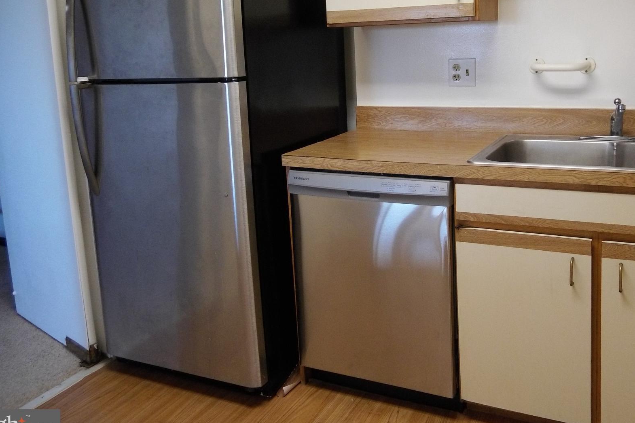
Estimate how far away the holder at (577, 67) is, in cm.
225.3
